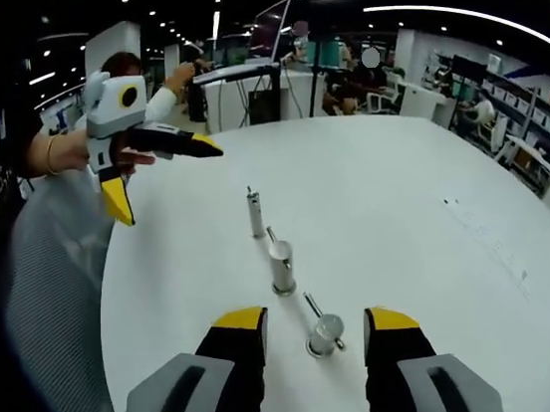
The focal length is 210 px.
[INFO] measured depth of pixel (x=293, y=114) (mm): 1985
[INFO] pixel (x=332, y=214) depth (from camera) (mm): 292
[INFO] closer to viewer pixel (x=176, y=335) vs pixel (x=250, y=148): pixel (x=176, y=335)
[INFO] closest to lens, pixel (x=484, y=258) or pixel (x=420, y=154): pixel (x=484, y=258)
